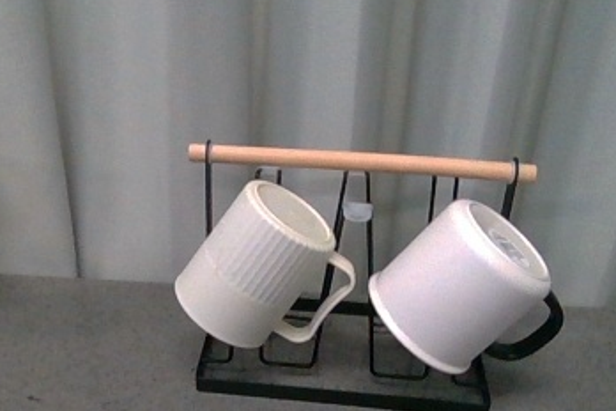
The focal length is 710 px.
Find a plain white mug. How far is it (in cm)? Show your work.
Position in the image: (468, 279)
Opposite edges: (412, 353), (530, 243)
Span in the image = sqrt((530 - 412)**2 + (353 - 243)**2) = 161 px
Physical span ~ 10.9 cm
Depth = focal length * physical span / span in the image = 710 * 10.9 / 161 = 48.1 cm
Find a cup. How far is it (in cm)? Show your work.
Position in the image: (271, 243)
Opposite edges: (219, 340), (318, 212)
Span in the image = sqrt((318 - 219)**2 + (340 - 212)**2) = 162 px
Physical span ~ 11.5 cm
Depth = focal length * physical span / span in the image = 710 * 11.5 / 162 = 50.4 cm
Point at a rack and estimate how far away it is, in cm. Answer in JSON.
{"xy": [354, 364], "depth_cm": 58.3}
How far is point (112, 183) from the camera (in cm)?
66.4
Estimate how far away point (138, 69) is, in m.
0.595
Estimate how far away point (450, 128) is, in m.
0.615
